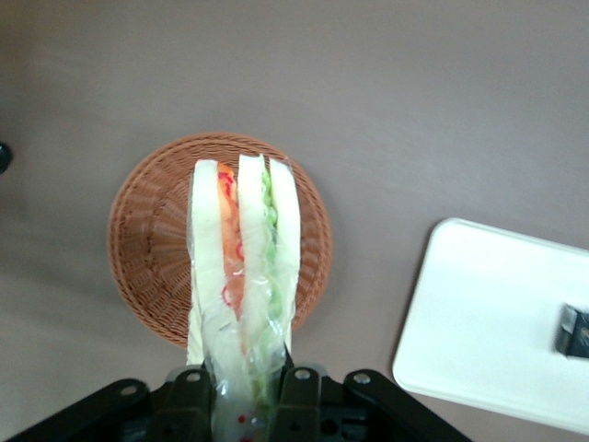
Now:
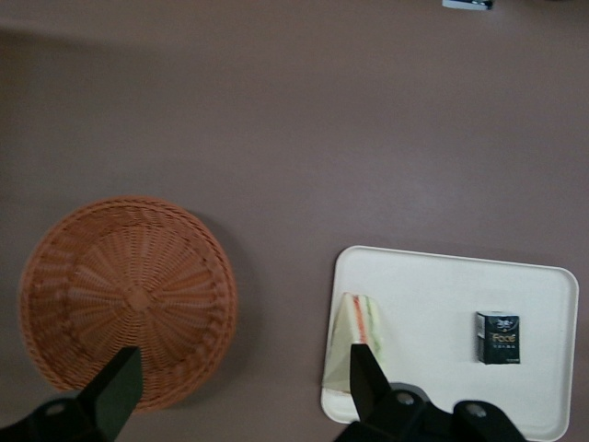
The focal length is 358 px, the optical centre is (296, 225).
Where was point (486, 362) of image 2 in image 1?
[567, 355]
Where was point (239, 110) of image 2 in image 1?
[353, 51]
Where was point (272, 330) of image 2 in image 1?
[354, 292]
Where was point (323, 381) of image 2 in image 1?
[397, 349]
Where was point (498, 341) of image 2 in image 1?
[586, 338]
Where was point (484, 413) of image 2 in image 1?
on the gripper
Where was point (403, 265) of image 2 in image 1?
[500, 246]
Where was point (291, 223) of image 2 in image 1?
[390, 185]
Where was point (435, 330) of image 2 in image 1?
[519, 315]
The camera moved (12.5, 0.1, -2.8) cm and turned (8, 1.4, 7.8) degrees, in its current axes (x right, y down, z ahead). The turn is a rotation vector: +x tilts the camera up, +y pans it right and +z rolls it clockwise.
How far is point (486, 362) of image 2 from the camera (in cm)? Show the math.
In image 1: (567, 355)
Lens distortion: small
With the camera's turn undone = (567, 355) rotated by (-8, -1.4, -7.8) degrees = (587, 372)
Shift in x = 587 − 486 = 101 px
Pixels from centre = 587 − 296 = 291 px
Depth = (focal length × move right − pixels from centre × move ahead) / shift = (358 × 12.5 − 291 × (-2.8)) / 101 = (4475 − (-814.8)) / 101 = 5289.8 / 101 = 52.4 cm
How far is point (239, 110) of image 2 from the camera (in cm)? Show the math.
In image 1: (353, 51)
Lens distortion: small
With the camera's turn undone = (353, 51) rotated by (-8, -1.4, -7.8) degrees = (322, 104)
Shift in x = 322 − 239 = 83 px
Pixels from centre = 322 − 296 = 26 px
Depth = (focal length × move right − pixels from centre × move ahead) / shift = (358 × 12.5 − 26 × (-2.8)) / 83 = (4475 − (-72.8)) / 83 = 4547.8 / 83 = 54.8 cm
